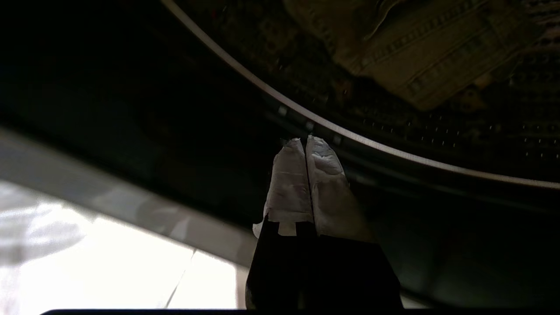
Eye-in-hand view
shallower of the point at 92,245 and the point at 504,48	point at 504,48
shallower of the point at 516,24 and the point at 145,263	point at 516,24
lens-to-point at 419,48 distance (cm)	27.3
point-to-point distance the point at 516,24–the point at 452,56 (cm)	5.4
lens-to-point at 487,49 distance (cm)	25.8
